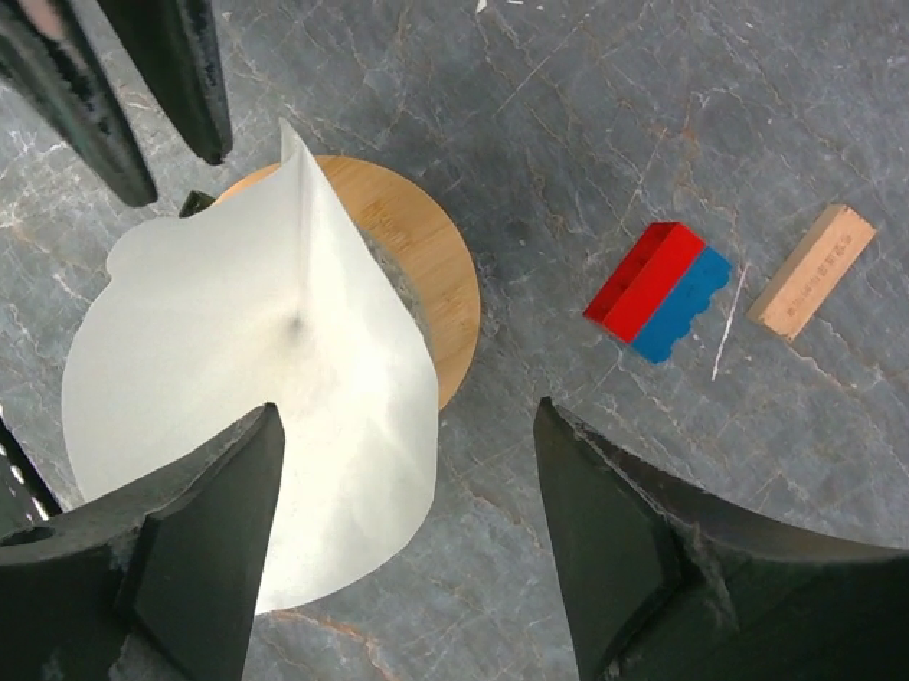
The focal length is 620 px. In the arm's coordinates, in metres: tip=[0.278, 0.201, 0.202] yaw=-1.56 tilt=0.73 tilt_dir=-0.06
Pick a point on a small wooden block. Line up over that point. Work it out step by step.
Small wooden block: pixel (839, 236)
Going straight down, the gripper lands at: (407, 412)
Offset right in the image ≈ 0.242 m
Offset up in the image ≈ 0.045 m
Image right, in the arm's axes = (cos(yaw), sin(yaw)) = (cos(-1.56), sin(-1.56)) = (0.011, -1.000)
Image up, in the arm's axes = (-sin(yaw), cos(yaw)) = (1.000, 0.011)
Move = offset right × image right + offset up × image up = 0.242 × (0.011, -1.000) + 0.045 × (1.000, 0.011) = (0.048, -0.242) m
Goal = tip + move = (0.278, 0.201) + (0.048, -0.242) = (0.326, -0.041) m
Length of the move = √(0.048² + (-0.242)²) = 0.247 m
Lined up before the move (within 0.02 m)? 0.247 ≥ 0.02, so no
